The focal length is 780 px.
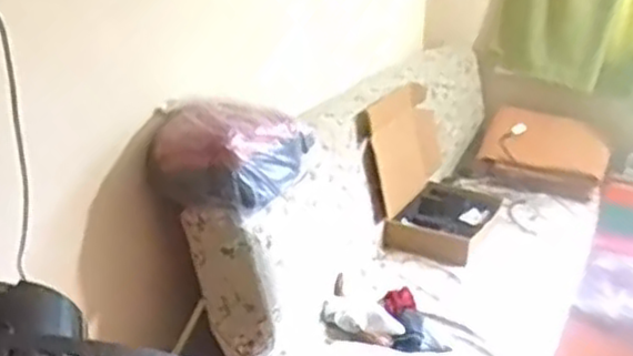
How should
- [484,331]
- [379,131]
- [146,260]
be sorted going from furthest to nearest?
[379,131] → [484,331] → [146,260]

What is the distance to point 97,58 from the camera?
1.780m

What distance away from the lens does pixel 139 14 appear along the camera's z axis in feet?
5.733

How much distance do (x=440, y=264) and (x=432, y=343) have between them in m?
0.433

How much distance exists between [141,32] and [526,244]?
158.0 centimetres

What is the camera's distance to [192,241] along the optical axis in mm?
1648

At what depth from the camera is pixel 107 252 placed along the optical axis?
1675 millimetres

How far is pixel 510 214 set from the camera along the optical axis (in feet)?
9.117

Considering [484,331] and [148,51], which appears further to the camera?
[484,331]

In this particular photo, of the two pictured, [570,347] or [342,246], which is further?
[570,347]

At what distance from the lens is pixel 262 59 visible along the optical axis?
2041mm

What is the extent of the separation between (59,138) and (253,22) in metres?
0.640

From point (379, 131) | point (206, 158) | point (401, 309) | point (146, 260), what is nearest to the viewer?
point (206, 158)

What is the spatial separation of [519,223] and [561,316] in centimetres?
37.5

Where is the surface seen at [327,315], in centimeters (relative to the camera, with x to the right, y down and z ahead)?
(2.7, 35.0, 196.6)

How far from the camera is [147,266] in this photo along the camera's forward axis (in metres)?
1.740

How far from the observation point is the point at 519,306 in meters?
2.429

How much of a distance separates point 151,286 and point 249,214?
13.56 inches

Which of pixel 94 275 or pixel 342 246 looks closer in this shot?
pixel 94 275

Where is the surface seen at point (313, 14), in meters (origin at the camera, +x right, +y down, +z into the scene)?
(-0.008, -0.440, 2.098)

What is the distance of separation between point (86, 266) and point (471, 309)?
3.724ft

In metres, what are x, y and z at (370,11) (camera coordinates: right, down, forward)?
(0.171, -0.529, 2.475)

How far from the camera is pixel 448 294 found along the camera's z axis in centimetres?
222.4
